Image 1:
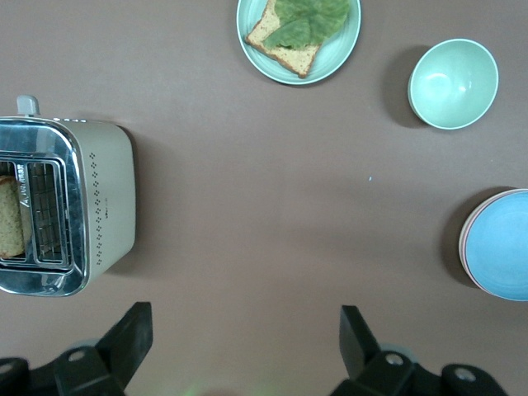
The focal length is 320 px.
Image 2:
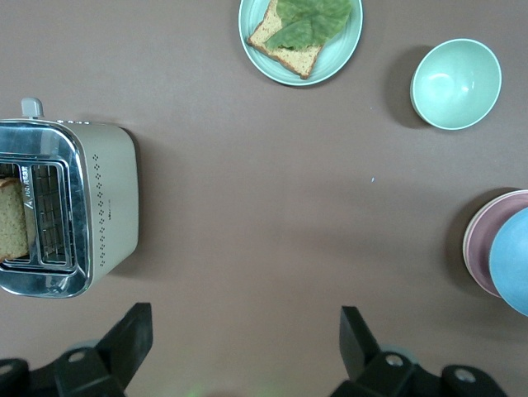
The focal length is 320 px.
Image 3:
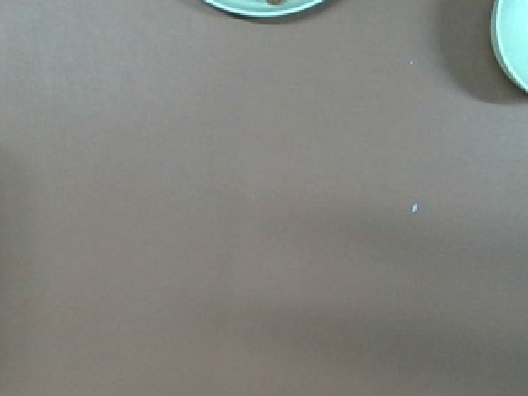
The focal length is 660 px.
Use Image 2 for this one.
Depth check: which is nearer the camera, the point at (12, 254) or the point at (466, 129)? Should be the point at (12, 254).
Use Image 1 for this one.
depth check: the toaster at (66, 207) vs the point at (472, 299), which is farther The point at (472, 299) is farther.
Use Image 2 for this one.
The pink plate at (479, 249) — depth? The pink plate at (479, 249) sits about 564 mm away.
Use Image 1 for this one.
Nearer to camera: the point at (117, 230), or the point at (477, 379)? That would be the point at (477, 379).
